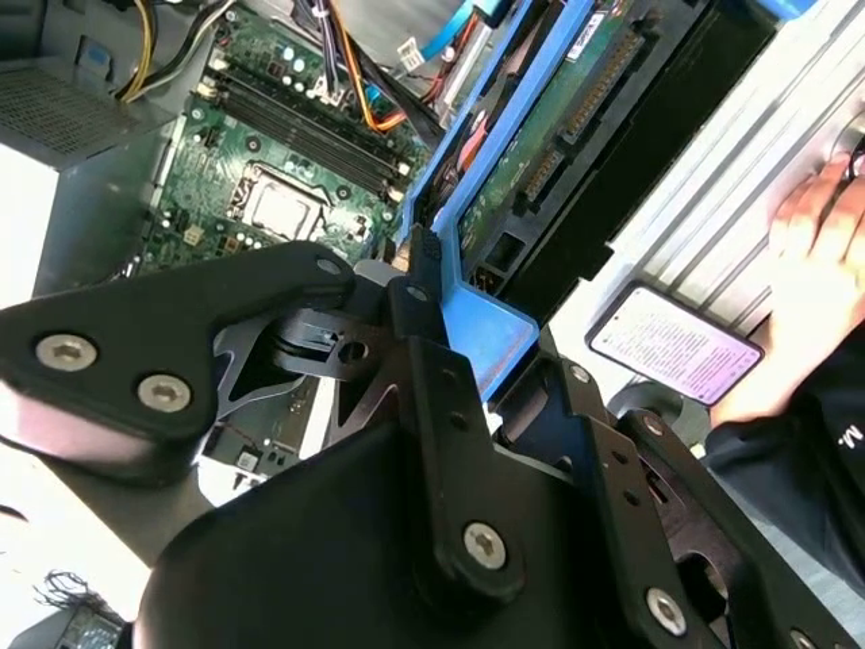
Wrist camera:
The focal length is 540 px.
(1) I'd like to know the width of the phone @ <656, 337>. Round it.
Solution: 8 centimeters.
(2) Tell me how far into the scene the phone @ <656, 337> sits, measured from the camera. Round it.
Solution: 49 centimeters.
